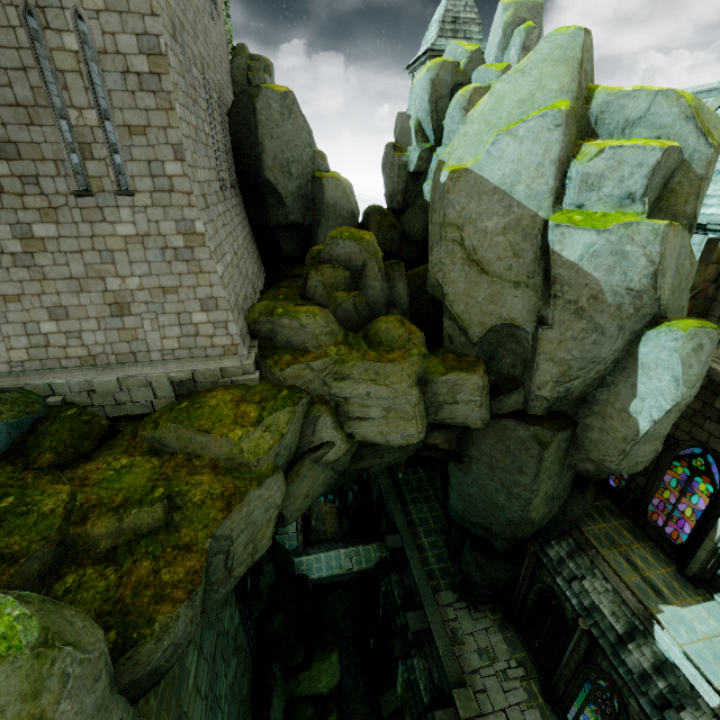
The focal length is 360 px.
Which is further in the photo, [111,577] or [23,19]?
[23,19]

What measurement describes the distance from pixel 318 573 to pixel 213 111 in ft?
98.4

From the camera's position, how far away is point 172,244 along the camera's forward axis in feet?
32.4

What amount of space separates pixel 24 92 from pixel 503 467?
17.0 m

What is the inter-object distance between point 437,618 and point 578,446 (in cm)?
1222

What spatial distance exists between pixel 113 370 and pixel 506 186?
1284 cm

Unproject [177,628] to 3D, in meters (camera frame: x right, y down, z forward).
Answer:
(-3.09, 4.54, 6.09)

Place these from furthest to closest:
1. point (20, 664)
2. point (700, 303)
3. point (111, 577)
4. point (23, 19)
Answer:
point (700, 303), point (23, 19), point (111, 577), point (20, 664)

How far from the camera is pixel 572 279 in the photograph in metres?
10.1

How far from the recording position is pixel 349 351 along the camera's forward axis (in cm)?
1196

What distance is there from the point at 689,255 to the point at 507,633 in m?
18.8

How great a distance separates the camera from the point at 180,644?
20.2ft

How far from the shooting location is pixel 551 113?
1000 cm

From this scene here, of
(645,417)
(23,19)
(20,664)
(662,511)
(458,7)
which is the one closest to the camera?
(20,664)

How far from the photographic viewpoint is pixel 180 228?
9789 mm

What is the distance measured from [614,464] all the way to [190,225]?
14.8 m

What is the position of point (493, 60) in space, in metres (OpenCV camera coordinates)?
(7.01, -15.76, 18.92)

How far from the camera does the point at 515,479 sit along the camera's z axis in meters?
12.9

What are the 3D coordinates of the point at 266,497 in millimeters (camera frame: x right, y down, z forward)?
(-2275, 3338, 8719)

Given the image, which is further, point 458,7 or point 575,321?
point 458,7

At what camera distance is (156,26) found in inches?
318

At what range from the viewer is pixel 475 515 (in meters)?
15.8
